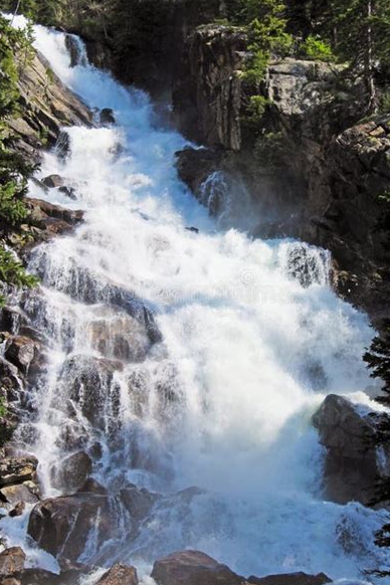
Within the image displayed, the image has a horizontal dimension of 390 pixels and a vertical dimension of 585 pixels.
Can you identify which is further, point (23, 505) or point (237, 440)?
point (237, 440)

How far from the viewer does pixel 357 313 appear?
27.6m

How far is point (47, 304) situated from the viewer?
2424cm

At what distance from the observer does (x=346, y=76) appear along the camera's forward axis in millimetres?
31203

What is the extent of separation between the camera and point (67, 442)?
20636 millimetres

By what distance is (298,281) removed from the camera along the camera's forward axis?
28980mm

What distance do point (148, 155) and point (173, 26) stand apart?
16.1 m

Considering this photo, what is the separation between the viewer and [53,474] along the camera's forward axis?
19.8 meters

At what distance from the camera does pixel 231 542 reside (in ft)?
57.0

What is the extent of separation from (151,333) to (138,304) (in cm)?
151

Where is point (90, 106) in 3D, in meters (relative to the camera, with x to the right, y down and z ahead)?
(-7.74, -13.88, 44.51)

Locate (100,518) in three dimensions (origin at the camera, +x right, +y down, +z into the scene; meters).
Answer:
(-2.75, 6.54, 17.47)

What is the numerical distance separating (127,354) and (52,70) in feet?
92.0

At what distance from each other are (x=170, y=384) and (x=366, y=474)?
7881 mm

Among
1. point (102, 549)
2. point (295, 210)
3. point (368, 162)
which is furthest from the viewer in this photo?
point (295, 210)

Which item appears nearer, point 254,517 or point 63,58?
point 254,517

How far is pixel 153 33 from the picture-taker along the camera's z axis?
49721 millimetres

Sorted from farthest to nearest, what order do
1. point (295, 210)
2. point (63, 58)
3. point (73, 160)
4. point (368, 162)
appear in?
point (63, 58), point (73, 160), point (295, 210), point (368, 162)

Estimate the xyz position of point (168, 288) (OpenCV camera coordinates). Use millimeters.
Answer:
(-1236, -166, 27840)

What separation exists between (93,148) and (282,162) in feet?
44.6

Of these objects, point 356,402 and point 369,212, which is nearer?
point 356,402

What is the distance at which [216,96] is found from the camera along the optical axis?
127ft

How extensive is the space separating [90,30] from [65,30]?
225 cm
